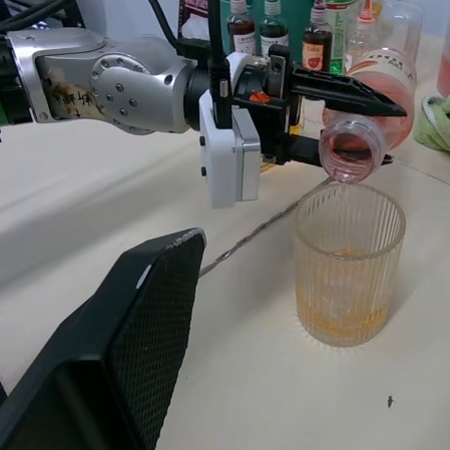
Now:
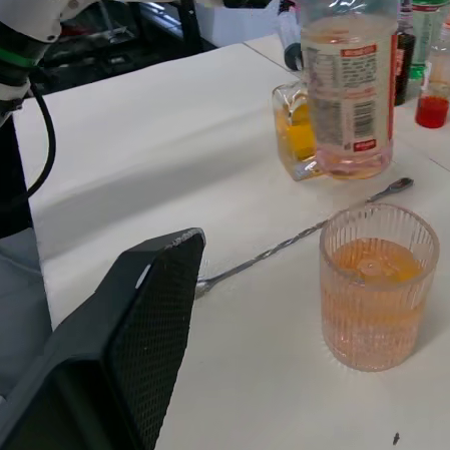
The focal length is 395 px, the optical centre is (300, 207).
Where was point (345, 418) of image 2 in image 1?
[339, 394]
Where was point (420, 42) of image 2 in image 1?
[335, 38]
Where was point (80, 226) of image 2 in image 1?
[6, 258]
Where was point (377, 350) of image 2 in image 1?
[359, 323]
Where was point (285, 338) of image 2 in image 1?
[263, 332]
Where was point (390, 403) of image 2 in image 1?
[377, 371]
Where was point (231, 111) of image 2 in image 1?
hidden
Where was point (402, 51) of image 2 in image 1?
[321, 47]
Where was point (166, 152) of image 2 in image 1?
[93, 168]
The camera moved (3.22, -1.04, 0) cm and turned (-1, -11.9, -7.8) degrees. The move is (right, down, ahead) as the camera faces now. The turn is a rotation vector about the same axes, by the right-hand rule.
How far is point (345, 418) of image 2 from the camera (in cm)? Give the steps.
Match in image 1: (339, 394)
Lens distortion: small
Corrected for the turn = (339, 394) rotated by (1, 11.9, 7.8) degrees = (397, 402)
Shift in x = 397 - 345 = 52 px
Pixels from centre = 397 - 300 = 97 px
Depth = (focal length * move right - pixels from centre * move ahead) / shift = (395 * 3.22 - 97 * 0) / 52 = (1271.9 - 0) / 52 = 1271.9 / 52 = 24.5 cm
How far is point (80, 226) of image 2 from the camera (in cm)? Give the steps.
Match in image 1: (6, 258)
Lens distortion: too large to triangulate
Depth by eye ~ 38.0 cm
